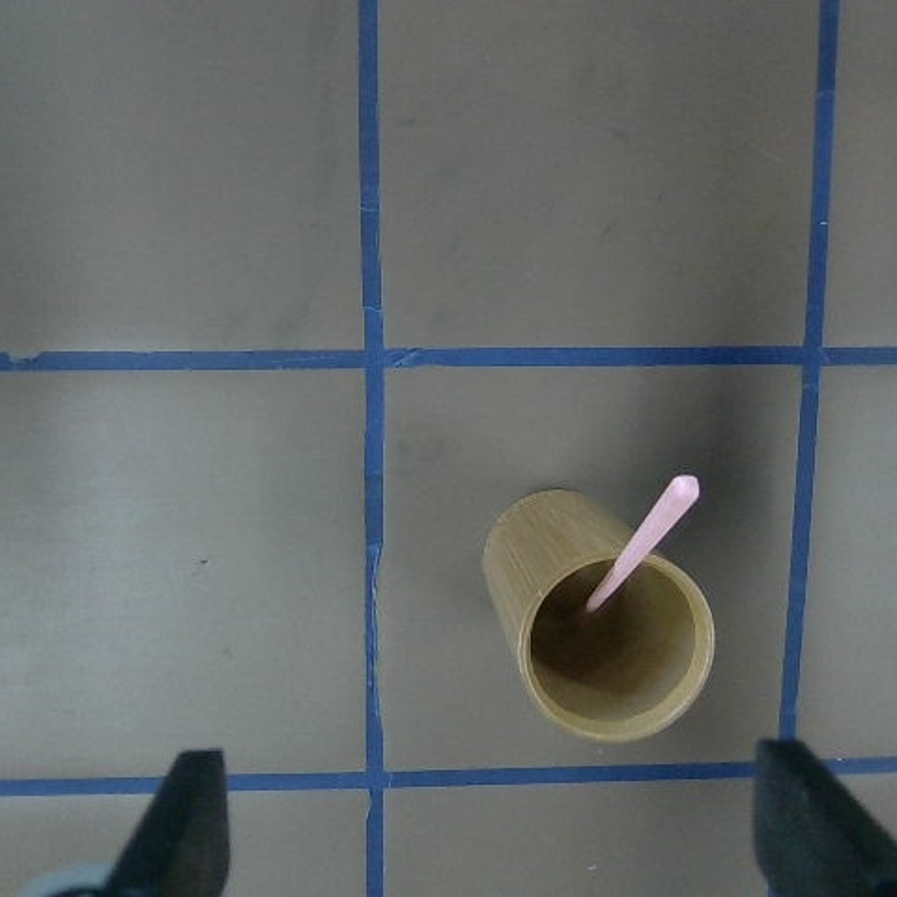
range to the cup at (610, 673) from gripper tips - 26 centimeters
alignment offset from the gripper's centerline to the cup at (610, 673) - 8 centimeters to the right / 7 centimeters down
